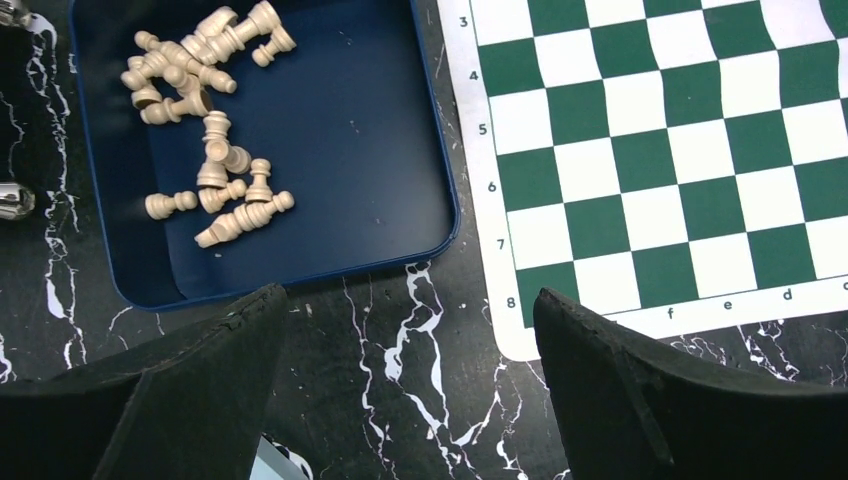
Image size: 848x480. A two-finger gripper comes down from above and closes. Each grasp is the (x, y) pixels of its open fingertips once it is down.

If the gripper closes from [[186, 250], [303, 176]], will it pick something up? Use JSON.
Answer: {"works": false, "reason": "blocked"}

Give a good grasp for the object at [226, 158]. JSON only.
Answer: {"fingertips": [[216, 129], [259, 252]]}

